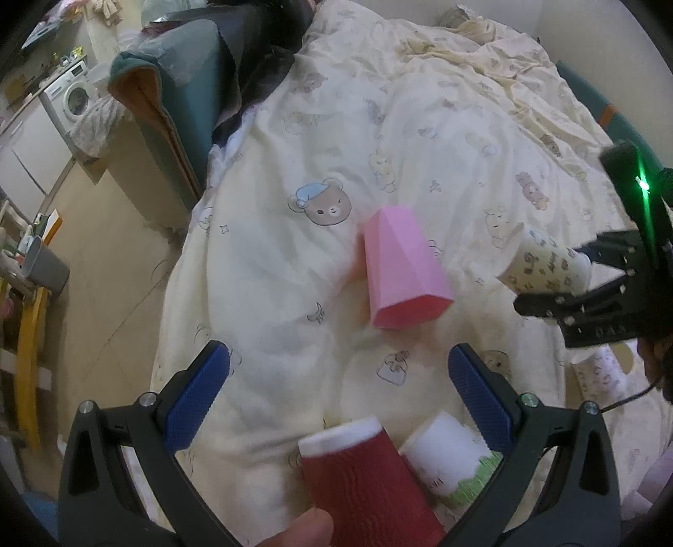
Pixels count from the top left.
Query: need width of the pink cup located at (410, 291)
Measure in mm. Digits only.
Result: 57
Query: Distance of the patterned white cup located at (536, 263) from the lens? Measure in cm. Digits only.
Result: 14.6
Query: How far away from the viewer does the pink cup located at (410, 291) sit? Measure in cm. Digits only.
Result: 17.0
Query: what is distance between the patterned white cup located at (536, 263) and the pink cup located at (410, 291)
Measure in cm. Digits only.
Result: 9.9
